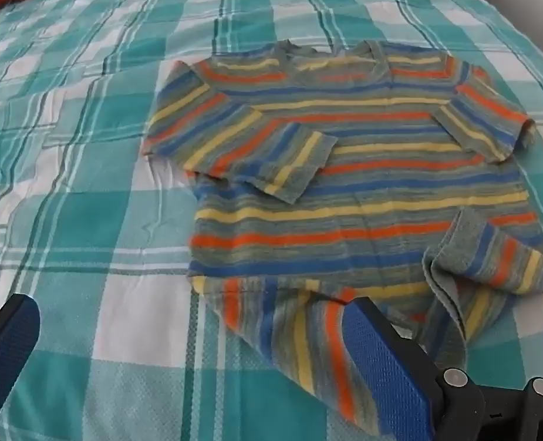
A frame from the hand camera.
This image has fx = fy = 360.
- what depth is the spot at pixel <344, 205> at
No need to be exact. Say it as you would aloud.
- thirteen inches
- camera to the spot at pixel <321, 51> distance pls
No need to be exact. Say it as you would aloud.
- eighteen inches
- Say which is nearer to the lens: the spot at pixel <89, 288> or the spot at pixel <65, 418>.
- the spot at pixel <65, 418>
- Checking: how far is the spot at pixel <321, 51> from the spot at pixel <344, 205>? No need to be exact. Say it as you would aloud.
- ten inches
